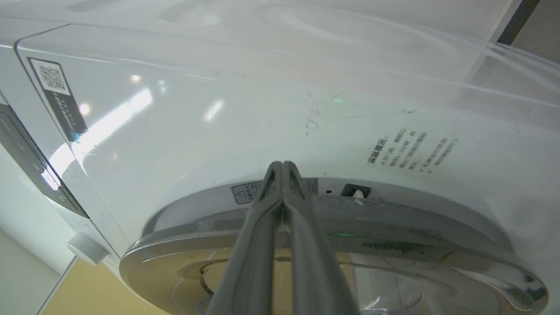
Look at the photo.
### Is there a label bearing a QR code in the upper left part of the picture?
Yes, there is.

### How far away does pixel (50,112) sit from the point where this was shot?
Looks like 14.3 centimetres.

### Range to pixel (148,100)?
Somewhere near 12.8 centimetres.

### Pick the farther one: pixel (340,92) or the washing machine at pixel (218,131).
I'd go with the washing machine at pixel (218,131).

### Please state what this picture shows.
The picture shows a close, tilted view of the front of a white washing machine with a round, silver-rimmed door, with a dark gripper in the foreground.

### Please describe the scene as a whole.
A glossy white washing machine fills most of the view, seen at an angle, with its silver-rimmed round door toward the bottom. Dark labels and printed text appear on its front, and bright light reflects off the panel. The dark fingers of a gripper extend up from the bottom centre, and a yellowish surface is visible at the lower left.

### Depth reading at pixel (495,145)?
About 12.6 centimetres.

